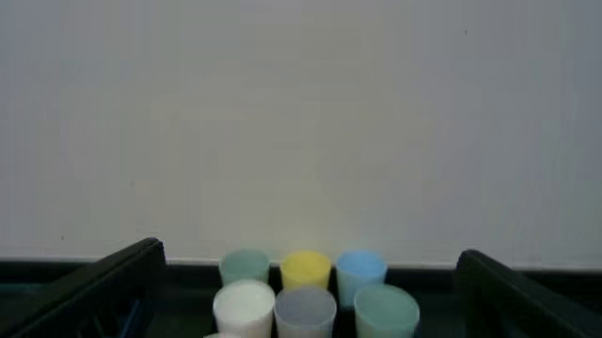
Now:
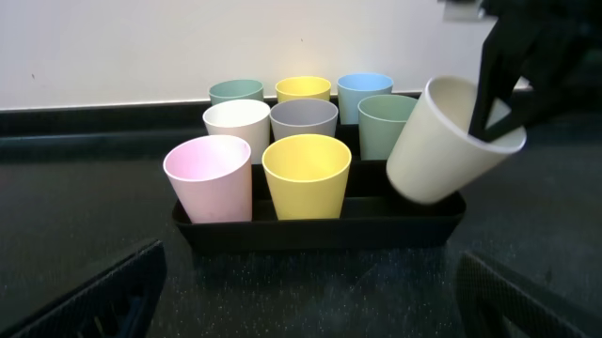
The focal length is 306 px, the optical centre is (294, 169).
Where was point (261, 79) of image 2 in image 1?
[267, 248]
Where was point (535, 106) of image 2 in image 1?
out of view
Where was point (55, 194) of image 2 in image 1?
out of view
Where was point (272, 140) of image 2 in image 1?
[274, 326]
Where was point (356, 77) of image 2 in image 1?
[353, 257]
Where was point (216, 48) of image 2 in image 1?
[231, 221]
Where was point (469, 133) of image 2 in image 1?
out of view
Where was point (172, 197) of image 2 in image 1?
out of view
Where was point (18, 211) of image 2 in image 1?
out of view
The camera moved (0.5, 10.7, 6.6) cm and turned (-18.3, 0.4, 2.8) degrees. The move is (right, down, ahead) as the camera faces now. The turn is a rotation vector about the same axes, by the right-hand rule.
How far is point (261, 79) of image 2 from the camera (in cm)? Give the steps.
Match in image 1: (267, 248)
Lens distortion: small
Without the rotation = (267, 248) rotated by (18.3, -0.4, -2.8) degrees = (267, 150)
Disparity in y = 150 − 79 = 71 px
Pixels from centre = 150 − 169 = -19 px
Depth = (focal length × move down − pixels from centre × move ahead) ÷ disparity = (306 × 10.7 − (-19) × 6.6) ÷ 71 = (3274.2 − (-125.4)) ÷ 71 = 3399.6 ÷ 71 = 47.9 cm
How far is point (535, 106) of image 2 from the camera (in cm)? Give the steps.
Match in image 1: out of view, so can't triangulate
Depth ≈ 18.0 cm
